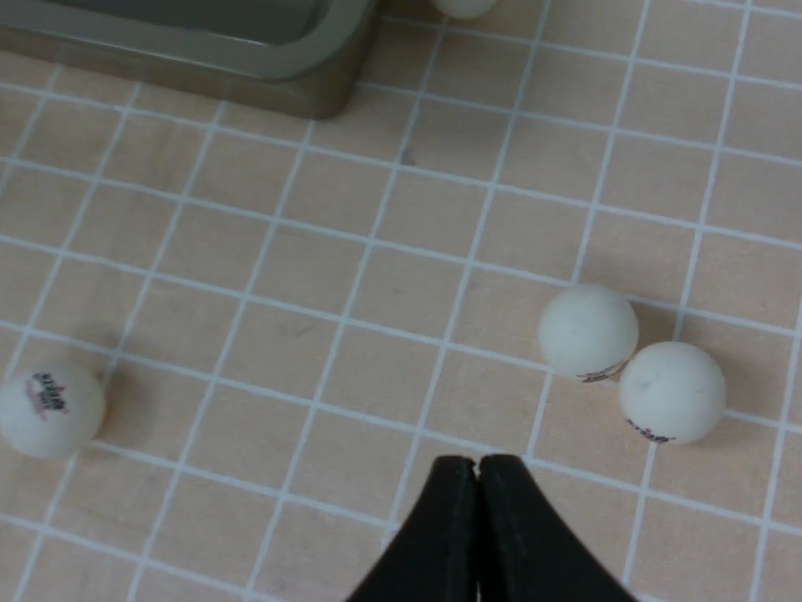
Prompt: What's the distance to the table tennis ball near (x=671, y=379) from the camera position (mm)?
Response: 280 millimeters

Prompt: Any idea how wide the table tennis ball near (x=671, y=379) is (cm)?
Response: 3.8 centimeters

